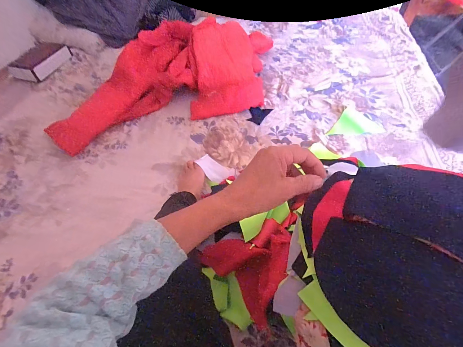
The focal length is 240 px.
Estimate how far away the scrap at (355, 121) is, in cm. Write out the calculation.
Opposite edges: (330, 128), (384, 130)
True span ≈ 18.6 cm
Apparent span = √((384 - 330)² + (130 - 128)²) = 54 px
Depth = focal length · true span / apparent span = 240 · 18.6 / 54 = 82.7 cm
